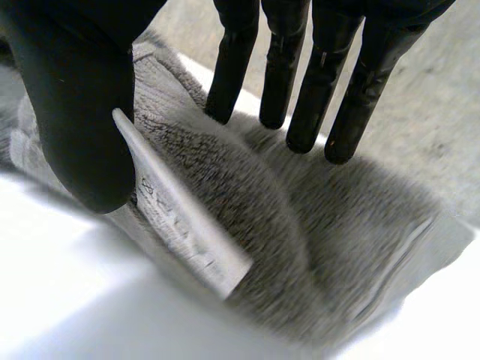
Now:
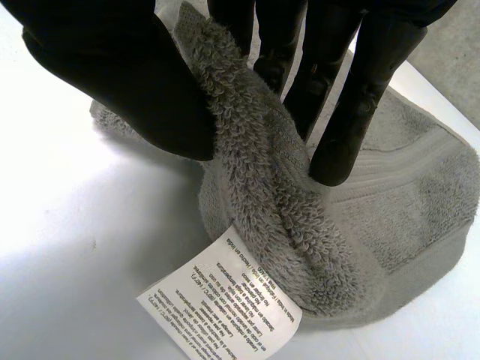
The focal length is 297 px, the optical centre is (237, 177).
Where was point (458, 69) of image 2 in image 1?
[378, 137]
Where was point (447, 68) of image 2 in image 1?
[366, 138]
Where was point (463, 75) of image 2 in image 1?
[385, 142]
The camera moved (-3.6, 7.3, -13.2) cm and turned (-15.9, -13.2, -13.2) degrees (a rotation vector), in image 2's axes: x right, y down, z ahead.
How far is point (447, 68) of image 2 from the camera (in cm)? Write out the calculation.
Match in image 1: (366, 138)
Lens distortion: small
Corrected for the turn = (366, 138) rotated by (15.9, 13.2, 13.2) degrees = (489, 84)
Parallax in x = 489 - 447 = 42 px
Pixels from centre = 489 - 237 = 252 px
Depth = (focal length * move right - pixels from centre * move ahead) / parallax = (297 * (-3.6) - 252 * (-13.2)) / 42 = (-1069.2 - (-3326.4)) / 42 = 2257.2 / 42 = 53.7 cm
